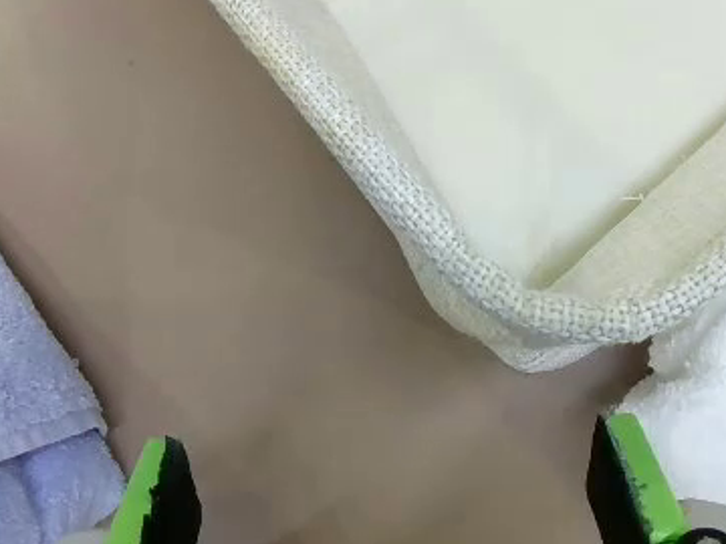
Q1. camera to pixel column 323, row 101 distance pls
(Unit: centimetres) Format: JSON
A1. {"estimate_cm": 11.8}

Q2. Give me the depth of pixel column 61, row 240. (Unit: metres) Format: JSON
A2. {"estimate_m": 0.269}

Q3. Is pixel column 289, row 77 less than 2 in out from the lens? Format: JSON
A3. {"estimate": false}

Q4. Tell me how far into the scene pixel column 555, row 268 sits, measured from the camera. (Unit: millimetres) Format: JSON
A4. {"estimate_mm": 235}

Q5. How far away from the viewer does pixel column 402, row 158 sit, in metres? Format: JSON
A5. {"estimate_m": 0.116}

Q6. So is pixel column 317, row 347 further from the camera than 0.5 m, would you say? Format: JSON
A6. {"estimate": false}

